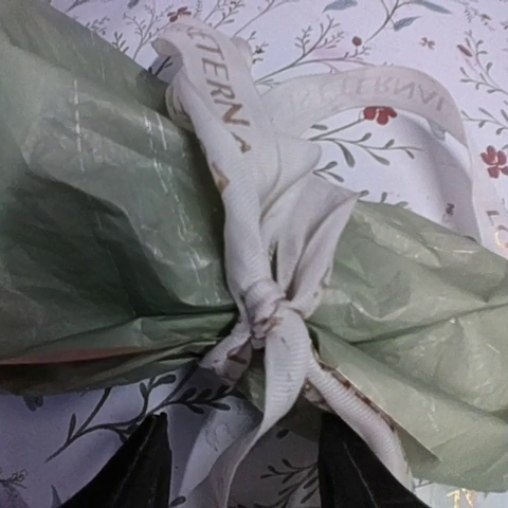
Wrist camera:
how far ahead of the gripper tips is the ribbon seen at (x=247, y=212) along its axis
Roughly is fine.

about 1cm

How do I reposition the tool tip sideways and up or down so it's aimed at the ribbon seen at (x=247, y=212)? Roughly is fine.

0cm to the right / 6cm up

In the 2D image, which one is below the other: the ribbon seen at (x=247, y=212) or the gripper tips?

the gripper tips

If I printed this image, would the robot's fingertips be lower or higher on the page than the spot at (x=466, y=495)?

higher

